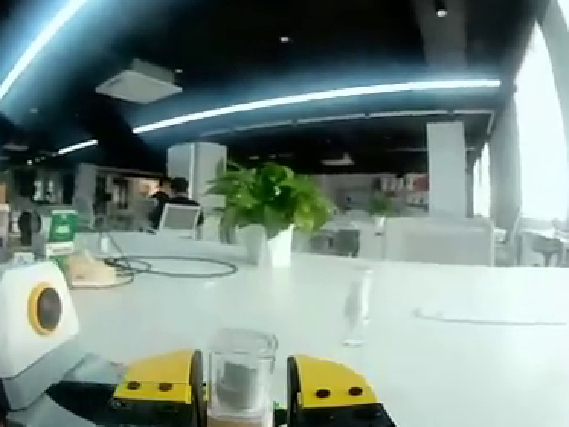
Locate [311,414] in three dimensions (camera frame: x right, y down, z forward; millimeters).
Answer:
(8, 51, 71)

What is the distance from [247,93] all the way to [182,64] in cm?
102.3

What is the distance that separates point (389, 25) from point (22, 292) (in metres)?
3.206

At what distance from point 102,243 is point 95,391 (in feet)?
3.418

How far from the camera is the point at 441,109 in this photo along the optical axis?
435.3 centimetres

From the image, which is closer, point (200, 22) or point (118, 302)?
point (118, 302)

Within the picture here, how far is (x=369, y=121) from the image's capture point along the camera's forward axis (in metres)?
4.958

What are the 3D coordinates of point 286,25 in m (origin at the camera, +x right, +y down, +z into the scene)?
(0.047, -1.760, 2.679)

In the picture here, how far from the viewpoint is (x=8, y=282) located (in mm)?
103

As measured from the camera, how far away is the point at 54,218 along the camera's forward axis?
604mm

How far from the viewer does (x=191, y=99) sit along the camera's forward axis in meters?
4.155

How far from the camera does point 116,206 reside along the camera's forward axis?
4.794 m

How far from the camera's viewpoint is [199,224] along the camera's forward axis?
3.703 m

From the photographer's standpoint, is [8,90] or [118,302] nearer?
[118,302]

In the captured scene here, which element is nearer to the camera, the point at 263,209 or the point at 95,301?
the point at 95,301

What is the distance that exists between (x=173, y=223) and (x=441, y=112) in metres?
4.160

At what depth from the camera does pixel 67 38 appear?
247.3cm

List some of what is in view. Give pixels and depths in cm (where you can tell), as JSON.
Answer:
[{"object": "clear cover", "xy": [241, 382]}, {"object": "potted plant", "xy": [270, 206], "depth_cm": 89.9}]
